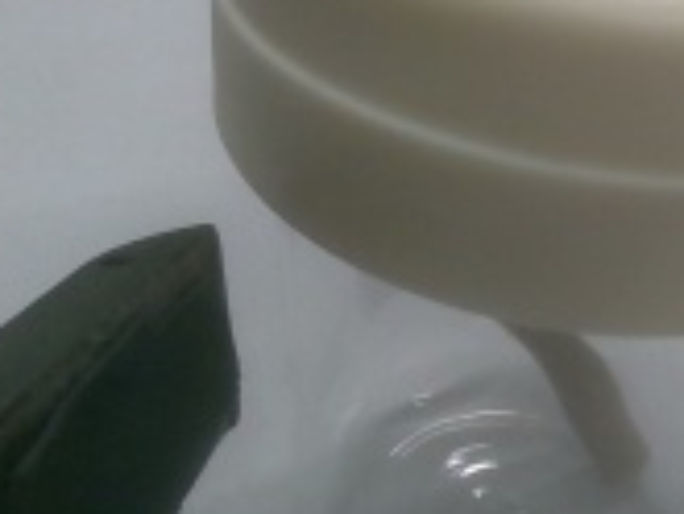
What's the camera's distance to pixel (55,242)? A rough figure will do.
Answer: 9 inches
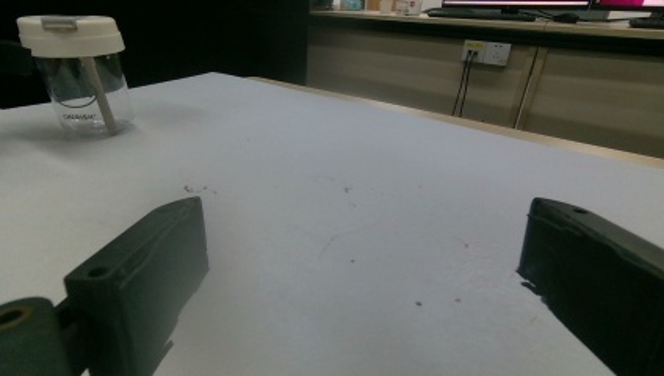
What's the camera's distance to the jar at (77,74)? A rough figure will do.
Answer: 13 inches
